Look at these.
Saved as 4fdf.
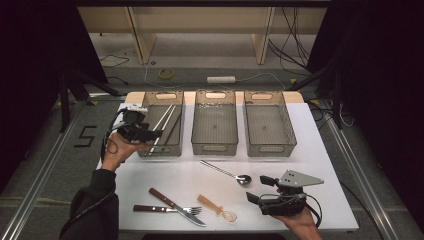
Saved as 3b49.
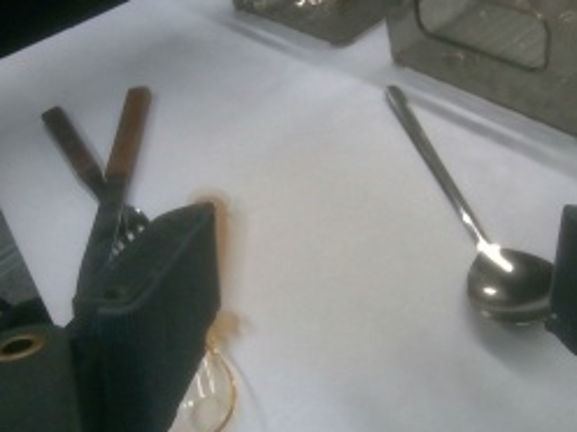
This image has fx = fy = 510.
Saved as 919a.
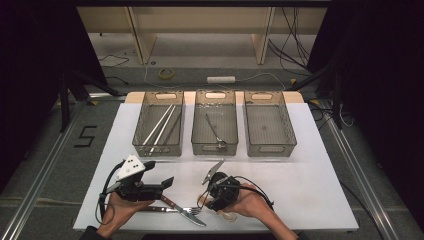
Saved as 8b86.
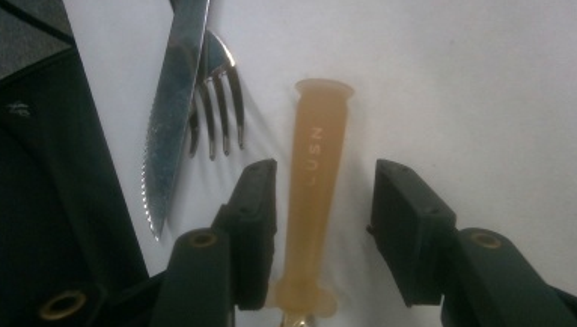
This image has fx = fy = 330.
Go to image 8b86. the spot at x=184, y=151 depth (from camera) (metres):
0.13
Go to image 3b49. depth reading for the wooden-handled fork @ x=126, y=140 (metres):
0.33
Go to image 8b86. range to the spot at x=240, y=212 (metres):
0.07
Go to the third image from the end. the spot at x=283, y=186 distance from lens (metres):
0.27
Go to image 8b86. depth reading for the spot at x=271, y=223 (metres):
0.09
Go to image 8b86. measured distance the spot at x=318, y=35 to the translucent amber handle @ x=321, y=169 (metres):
0.06
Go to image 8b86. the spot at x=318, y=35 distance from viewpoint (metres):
0.13
